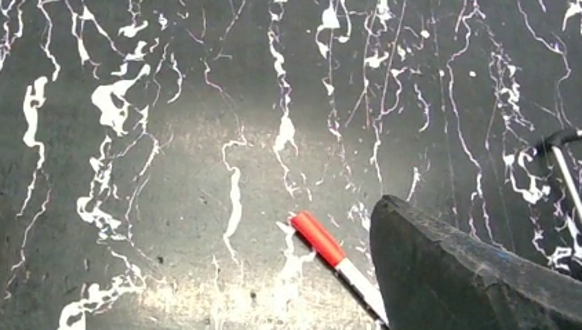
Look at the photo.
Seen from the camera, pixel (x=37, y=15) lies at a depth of 41.0 cm.
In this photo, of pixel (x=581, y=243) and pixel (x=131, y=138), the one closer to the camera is pixel (x=131, y=138).
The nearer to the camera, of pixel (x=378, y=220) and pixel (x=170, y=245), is pixel (x=378, y=220).
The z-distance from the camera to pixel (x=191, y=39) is 43.8 cm.
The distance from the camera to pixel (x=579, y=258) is 46.5 cm.
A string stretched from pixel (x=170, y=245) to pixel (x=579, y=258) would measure 29.5 cm.
